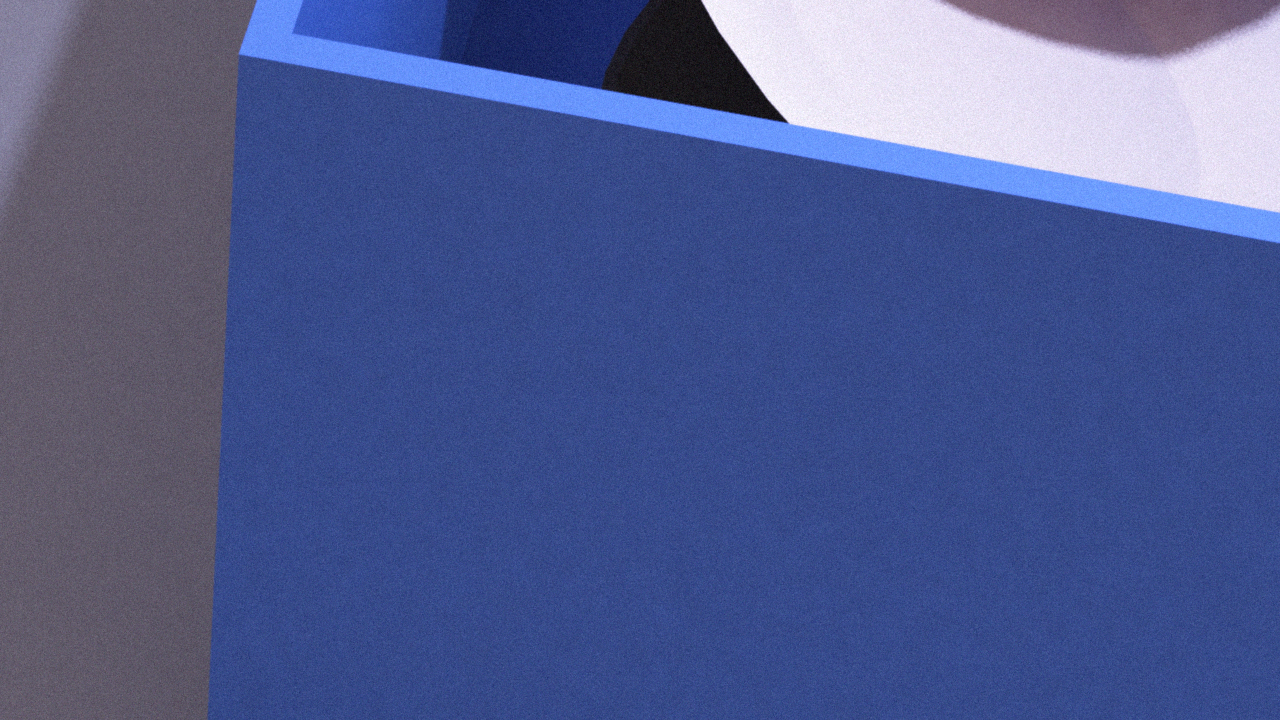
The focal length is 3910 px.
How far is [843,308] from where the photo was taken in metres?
0.651

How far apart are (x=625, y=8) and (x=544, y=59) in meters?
0.030

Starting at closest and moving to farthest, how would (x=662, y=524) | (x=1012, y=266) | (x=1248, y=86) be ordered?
1. (x=1012, y=266)
2. (x=662, y=524)
3. (x=1248, y=86)

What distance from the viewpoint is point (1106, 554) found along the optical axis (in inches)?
26.91

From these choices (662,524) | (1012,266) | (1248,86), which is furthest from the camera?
(1248,86)

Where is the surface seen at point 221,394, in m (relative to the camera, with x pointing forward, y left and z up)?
(0.881, 0.094, -0.008)

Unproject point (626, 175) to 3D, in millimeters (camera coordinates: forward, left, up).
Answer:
(638, 2, 30)

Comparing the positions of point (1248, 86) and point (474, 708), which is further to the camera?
point (1248, 86)

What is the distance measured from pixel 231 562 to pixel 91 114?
24.8 centimetres

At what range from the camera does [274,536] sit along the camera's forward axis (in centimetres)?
71.2

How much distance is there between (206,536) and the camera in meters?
0.851

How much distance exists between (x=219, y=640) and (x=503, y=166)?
0.139 meters

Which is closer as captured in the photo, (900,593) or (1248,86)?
(900,593)

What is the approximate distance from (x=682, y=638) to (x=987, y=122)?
5.60 inches

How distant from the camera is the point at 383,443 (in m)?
0.691

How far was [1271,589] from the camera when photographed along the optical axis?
2.243 ft

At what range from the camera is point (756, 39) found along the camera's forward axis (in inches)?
29.47

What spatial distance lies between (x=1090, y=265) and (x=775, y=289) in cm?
5.3

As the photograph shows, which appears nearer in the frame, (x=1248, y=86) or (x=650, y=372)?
(x=650, y=372)

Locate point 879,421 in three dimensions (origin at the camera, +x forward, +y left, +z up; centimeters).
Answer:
(66.9, -4.1, -1.1)

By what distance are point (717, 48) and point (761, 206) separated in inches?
9.87

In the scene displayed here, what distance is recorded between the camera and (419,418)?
685 millimetres

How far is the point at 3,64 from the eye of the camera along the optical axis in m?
0.950
